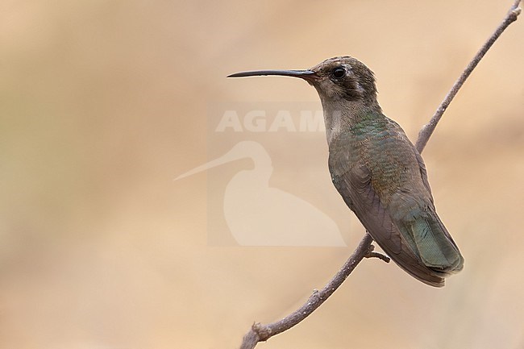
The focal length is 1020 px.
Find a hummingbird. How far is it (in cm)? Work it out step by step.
Position in the image: (378, 170)
Edges: (318, 64), (442, 284)
Apparent span = √((442 − 318)² + (284 − 64)²) = 253 px
True span ≈ 6.2 cm
Distance = focal length × true span / apparent span = 1020 × 6.2 / 253 = 25.0 cm
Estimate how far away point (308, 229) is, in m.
0.304
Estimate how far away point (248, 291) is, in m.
0.300
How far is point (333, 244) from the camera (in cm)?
29.1
